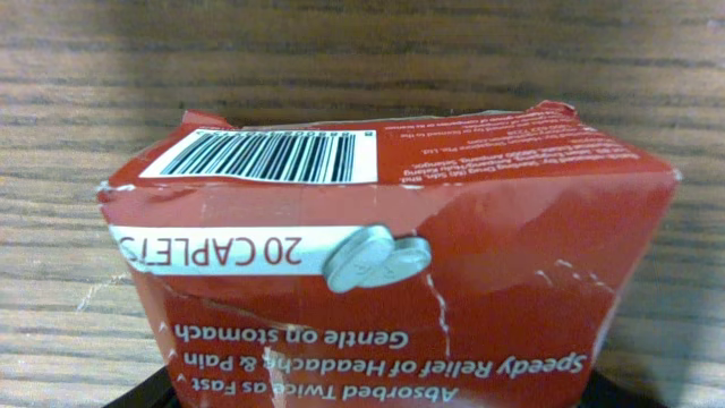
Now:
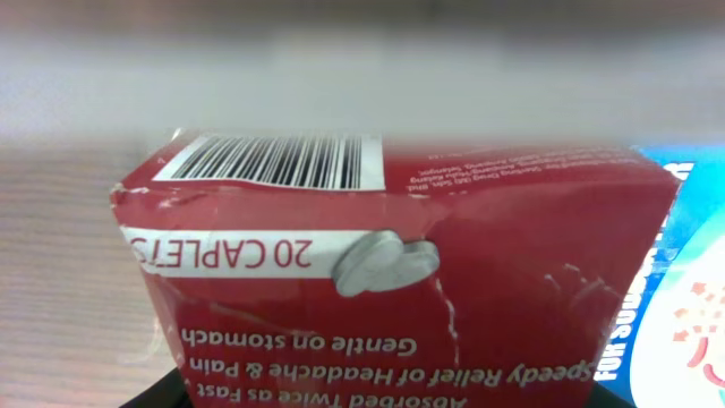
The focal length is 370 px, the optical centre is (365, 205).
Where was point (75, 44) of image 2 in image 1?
out of view
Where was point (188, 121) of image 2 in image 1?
out of view
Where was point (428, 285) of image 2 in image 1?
moved
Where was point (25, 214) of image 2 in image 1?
out of view
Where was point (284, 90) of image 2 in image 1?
out of view
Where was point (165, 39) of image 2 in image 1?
out of view
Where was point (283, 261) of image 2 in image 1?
moved
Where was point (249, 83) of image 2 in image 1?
out of view
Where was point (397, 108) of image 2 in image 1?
out of view
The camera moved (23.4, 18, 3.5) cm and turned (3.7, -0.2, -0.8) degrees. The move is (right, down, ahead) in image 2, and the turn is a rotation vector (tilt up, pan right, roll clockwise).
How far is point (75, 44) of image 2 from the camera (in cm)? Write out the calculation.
Same point in image 1: out of view, so can't triangulate
Depth ≈ 9.8 cm
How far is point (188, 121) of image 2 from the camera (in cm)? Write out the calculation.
Same point in image 1: out of view, so can't triangulate
Depth ≈ 10.5 cm
